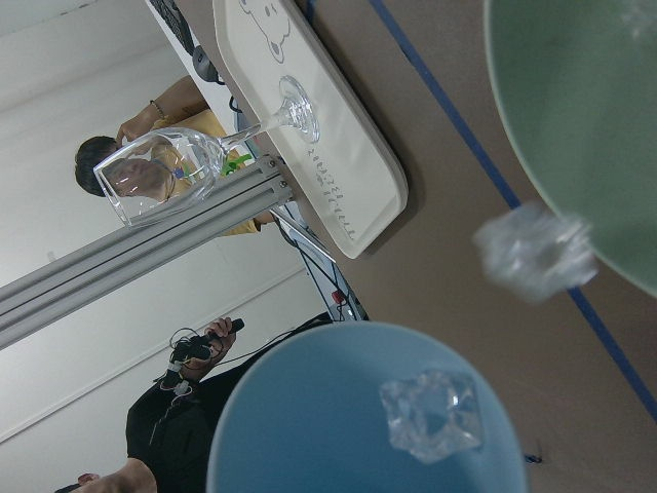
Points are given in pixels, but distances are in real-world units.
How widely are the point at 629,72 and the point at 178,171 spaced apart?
13.88 inches

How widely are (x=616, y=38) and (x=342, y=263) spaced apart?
48.7 centimetres

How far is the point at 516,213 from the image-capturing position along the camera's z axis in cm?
26.7

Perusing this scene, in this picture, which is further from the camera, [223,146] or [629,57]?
[223,146]

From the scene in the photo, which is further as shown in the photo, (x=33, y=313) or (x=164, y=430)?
(x=164, y=430)

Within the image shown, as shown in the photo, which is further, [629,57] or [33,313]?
[33,313]

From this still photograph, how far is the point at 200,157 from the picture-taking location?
1.395 ft

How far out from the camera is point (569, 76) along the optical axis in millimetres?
155

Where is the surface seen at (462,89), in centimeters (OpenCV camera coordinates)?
(7.1, -8.5, 25.4)

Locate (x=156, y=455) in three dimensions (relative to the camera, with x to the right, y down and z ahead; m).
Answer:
(-0.392, 0.468, 1.083)

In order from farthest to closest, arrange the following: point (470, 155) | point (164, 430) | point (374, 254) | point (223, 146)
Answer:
point (164, 430), point (374, 254), point (223, 146), point (470, 155)

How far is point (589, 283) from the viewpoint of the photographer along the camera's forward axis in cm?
24.5

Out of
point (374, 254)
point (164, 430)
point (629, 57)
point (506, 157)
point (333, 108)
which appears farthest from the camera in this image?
point (164, 430)

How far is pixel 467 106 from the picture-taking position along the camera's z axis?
0.845 feet

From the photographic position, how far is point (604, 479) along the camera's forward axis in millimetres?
328

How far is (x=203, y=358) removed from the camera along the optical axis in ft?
4.067

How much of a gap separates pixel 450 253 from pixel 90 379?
7.515 ft

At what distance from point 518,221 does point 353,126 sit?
0.169m

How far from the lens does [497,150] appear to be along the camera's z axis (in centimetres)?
25.5

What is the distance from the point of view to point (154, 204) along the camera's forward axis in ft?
1.394

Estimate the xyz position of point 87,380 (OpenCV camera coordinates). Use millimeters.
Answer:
(-1119, 609, 2210)

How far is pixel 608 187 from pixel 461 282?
217 millimetres

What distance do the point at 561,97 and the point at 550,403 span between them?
0.256 m
